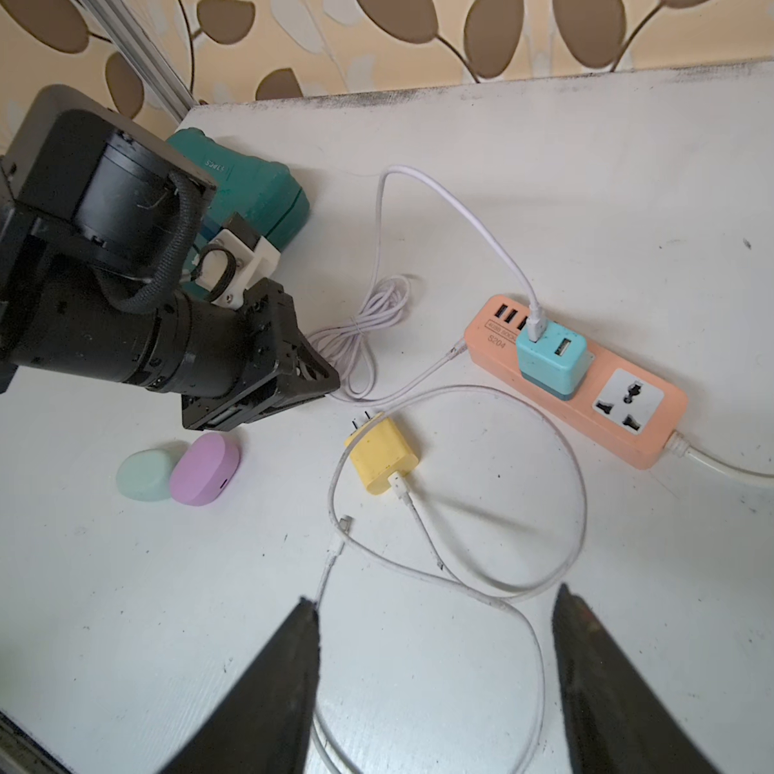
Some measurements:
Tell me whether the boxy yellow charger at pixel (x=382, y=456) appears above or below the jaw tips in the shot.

above

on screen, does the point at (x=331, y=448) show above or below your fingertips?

above

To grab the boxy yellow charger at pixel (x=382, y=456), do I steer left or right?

left

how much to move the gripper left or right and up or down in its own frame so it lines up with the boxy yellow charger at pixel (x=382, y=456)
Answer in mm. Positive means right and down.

[-38, 106]

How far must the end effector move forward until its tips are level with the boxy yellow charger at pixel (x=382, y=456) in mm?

204

